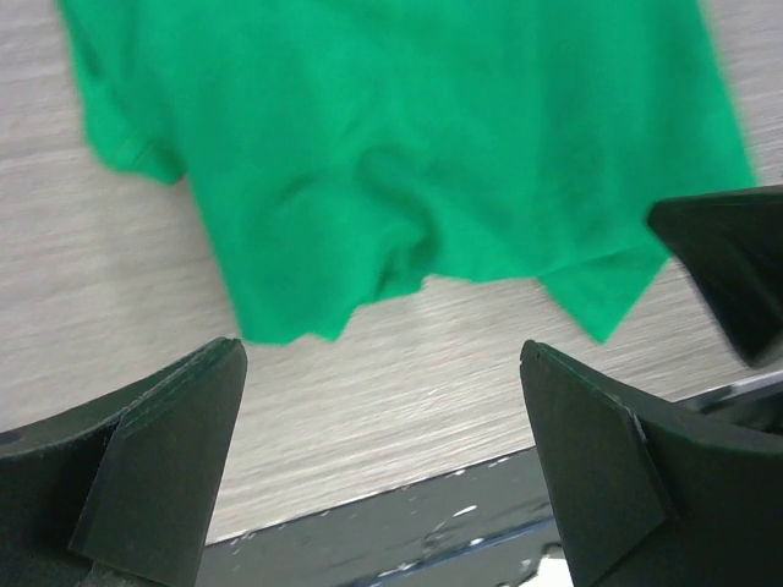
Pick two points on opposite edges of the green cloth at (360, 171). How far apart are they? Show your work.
Real span: about 35.6 cm
Opposite edges: (132, 171), (750, 171)
Apparent span = 750 - 132 = 618 px
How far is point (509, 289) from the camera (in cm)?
29.5
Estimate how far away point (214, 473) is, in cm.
12.5
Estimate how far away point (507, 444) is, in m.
0.317
